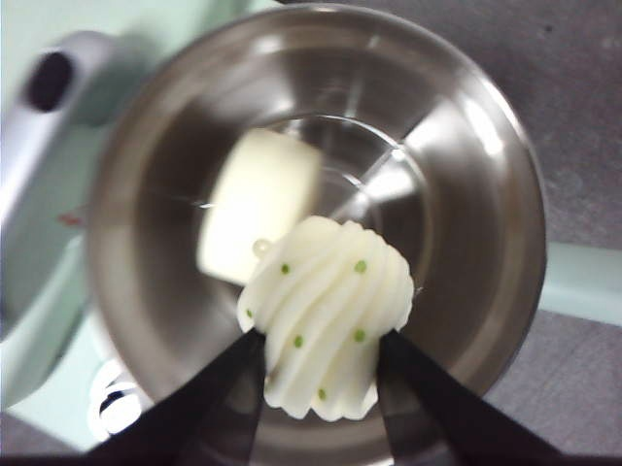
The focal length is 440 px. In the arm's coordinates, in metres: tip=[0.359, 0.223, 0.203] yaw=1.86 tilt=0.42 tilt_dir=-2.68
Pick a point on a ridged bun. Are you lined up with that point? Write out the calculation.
Ridged bun: pixel (326, 331)
Going straight down, the gripper lands at: (322, 336)
Offset right in the image ~ 0.002 m
Offset up in the image ~ 0.005 m
Image right, in the arm's axes = (cos(yaw), sin(yaw)) = (cos(1.86), sin(1.86)) = (-0.285, 0.958)
Image up, in the arm's axes = (-sin(yaw), cos(yaw)) = (-0.958, -0.285)
Move = offset right * image right + offset up * image up = 0.002 * (-0.285, 0.958) + 0.005 * (-0.958, -0.285) = (-0.005, 0.000) m
Goal = tip + move = (0.359, 0.223) + (-0.005, 0.000) = (0.354, 0.223) m
Distance to move = sqrt((-0.005)**2 + 0.000**2) = 0.005 m
Lined up (within 0.02 m)? 0.005 < 0.02, so yes
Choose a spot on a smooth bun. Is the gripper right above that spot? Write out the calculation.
Smooth bun: pixel (258, 204)
Going straight down, the gripper lands at: (322, 336)
Offset right in the image ~ -0.026 m
Offset up in the image ~ 0.041 m
Image right, in the arm's axes = (cos(yaw), sin(yaw)) = (cos(1.86), sin(1.86)) = (-0.285, 0.958)
Image up, in the arm's axes = (-sin(yaw), cos(yaw)) = (-0.958, -0.285)
Move = offset right * image right + offset up * image up = -0.026 * (-0.285, 0.958) + 0.041 * (-0.958, -0.285) = (-0.032, -0.037) m
Goal = tip + move = (0.359, 0.223) + (-0.032, -0.037) = (0.327, 0.186) m
Distance to move = sqrt((-0.032)**2 + (-0.037)**2) = 0.049 m
Lined up (within 0.02 m)? 0.049 >= 0.02, so no
